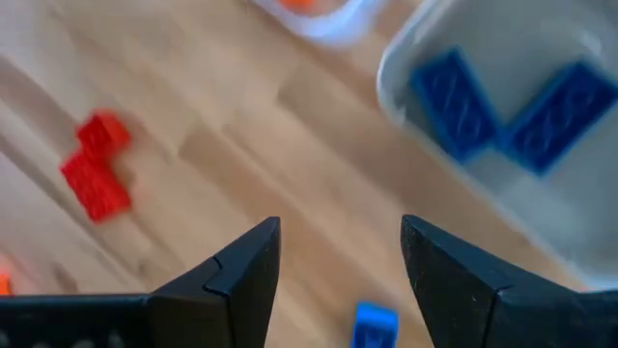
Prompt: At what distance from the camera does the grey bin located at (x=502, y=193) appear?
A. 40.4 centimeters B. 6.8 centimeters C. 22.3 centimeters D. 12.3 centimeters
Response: C. 22.3 centimeters

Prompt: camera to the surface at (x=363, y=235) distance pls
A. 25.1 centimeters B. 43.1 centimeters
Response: A. 25.1 centimeters

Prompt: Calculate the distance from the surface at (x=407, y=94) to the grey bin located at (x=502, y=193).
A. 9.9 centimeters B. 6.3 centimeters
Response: A. 9.9 centimeters

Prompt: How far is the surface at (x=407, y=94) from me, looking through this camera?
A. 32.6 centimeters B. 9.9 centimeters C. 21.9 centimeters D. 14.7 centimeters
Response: C. 21.9 centimeters

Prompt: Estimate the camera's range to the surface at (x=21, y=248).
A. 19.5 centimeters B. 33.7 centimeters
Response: B. 33.7 centimeters

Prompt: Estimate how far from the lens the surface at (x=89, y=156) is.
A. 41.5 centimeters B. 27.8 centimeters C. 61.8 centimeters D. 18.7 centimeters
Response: B. 27.8 centimeters

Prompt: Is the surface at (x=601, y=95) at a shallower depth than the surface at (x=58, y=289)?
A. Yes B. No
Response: A. Yes

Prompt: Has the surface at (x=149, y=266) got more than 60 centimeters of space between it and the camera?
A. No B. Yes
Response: A. No

